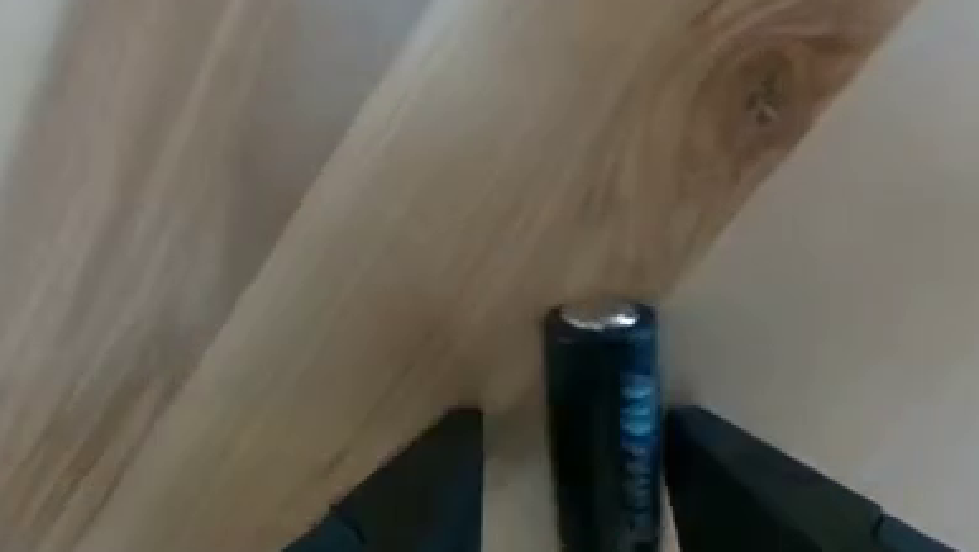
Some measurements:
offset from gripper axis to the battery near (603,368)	0.1 cm right; 1.5 cm up.
